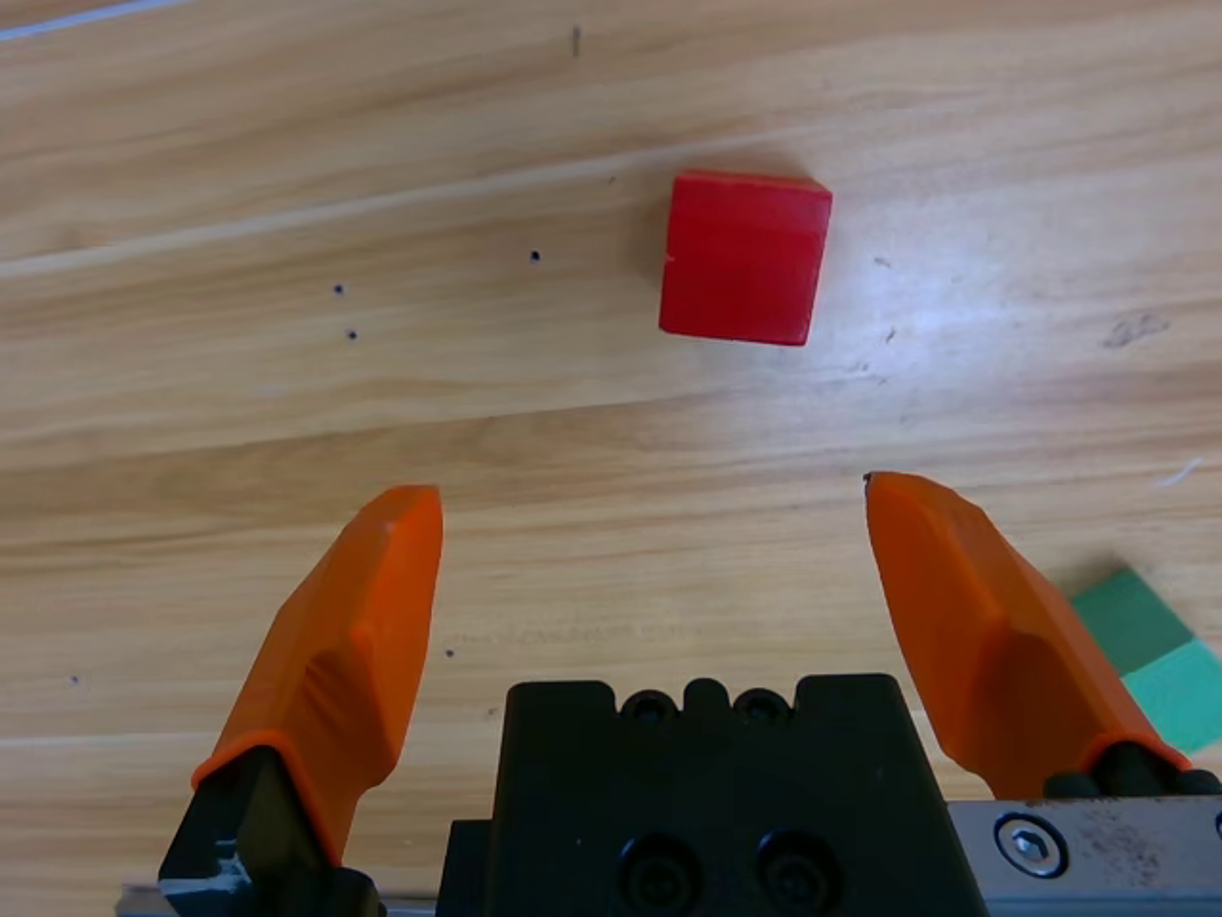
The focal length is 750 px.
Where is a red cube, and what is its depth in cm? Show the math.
Position in the image: (747, 258)
Edge pixels: (666, 249), (822, 264)
Size in pixels = √((822 − 666)² + (264 − 249)²) = 157 px
True size ≈ 4.0 cm
Depth = focal length × true size / size in pixels = 750 × 4.0 / 157 = 19.1 cm
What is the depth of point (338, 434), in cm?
27.8
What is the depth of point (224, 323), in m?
0.265
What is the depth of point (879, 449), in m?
0.252
